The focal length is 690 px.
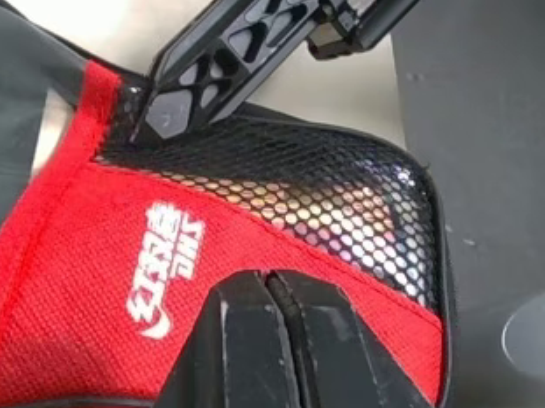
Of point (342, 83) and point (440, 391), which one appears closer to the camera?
point (440, 391)

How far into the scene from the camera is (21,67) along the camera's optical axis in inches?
8.18

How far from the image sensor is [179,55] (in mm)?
194

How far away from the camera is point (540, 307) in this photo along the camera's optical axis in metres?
0.40

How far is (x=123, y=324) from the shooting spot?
15.4 cm

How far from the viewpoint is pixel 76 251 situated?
0.530ft

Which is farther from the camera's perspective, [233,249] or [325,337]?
[233,249]

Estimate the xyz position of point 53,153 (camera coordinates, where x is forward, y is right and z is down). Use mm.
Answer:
(190, -61, -14)

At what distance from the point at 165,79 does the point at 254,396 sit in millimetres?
143

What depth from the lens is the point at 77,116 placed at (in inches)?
7.92

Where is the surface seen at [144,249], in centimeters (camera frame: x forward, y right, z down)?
(16.6, -3.1, 1.1)

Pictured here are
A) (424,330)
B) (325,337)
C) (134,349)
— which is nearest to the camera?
(325,337)

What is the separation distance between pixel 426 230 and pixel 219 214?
0.07 meters

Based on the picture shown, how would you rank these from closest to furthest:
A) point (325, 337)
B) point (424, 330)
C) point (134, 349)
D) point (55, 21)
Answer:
point (325, 337)
point (134, 349)
point (424, 330)
point (55, 21)

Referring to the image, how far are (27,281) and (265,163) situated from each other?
80mm

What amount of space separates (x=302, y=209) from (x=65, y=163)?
0.07 m

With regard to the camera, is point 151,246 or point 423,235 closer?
point 151,246

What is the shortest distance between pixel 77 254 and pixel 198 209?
0.03 m

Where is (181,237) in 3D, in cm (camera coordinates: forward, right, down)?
(17.1, -2.3, 0.8)

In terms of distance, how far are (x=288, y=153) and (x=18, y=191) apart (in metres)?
0.08

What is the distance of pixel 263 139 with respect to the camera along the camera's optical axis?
0.703 feet

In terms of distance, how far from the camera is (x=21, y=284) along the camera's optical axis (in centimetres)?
15.2

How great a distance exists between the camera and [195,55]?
7.70 inches
